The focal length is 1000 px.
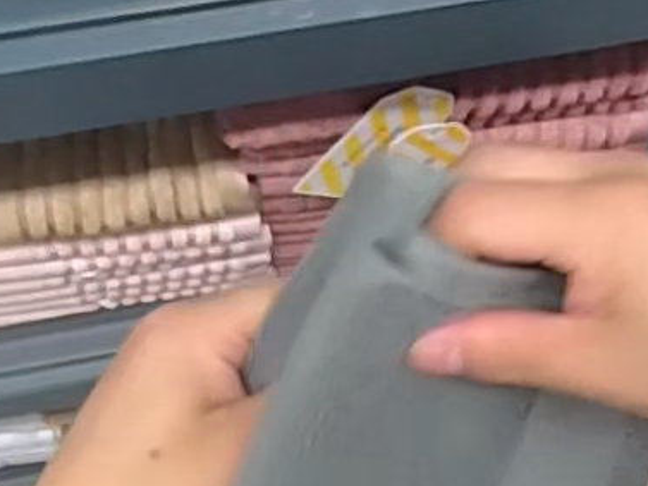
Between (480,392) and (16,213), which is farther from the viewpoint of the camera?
(16,213)

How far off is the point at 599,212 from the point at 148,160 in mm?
260

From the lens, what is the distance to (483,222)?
28.3cm

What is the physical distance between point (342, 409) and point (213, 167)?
21.9 cm

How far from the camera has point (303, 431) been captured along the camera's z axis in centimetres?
28.0

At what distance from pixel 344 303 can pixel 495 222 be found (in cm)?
5.0

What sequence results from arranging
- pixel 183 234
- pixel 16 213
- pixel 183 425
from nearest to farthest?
pixel 183 425
pixel 16 213
pixel 183 234

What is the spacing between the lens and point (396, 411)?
29.9cm

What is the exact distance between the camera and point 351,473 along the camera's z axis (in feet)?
0.98

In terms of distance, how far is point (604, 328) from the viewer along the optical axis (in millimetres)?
276

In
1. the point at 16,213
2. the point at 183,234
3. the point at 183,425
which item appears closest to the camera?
the point at 183,425

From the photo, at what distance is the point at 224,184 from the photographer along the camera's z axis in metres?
0.48

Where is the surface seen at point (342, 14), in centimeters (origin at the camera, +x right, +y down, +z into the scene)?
(0.7, -7.7, 35.0)

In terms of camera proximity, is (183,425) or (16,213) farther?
(16,213)

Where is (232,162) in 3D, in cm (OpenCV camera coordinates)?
(-4.1, -3.7, 47.5)

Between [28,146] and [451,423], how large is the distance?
0.26m

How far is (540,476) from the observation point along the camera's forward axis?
0.34 m

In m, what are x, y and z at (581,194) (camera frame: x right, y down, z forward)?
(0.071, -0.013, 0.273)

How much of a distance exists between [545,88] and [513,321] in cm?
18.0

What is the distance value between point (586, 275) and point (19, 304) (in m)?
0.39

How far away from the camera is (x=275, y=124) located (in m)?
0.42

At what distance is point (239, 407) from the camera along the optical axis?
12.18 inches
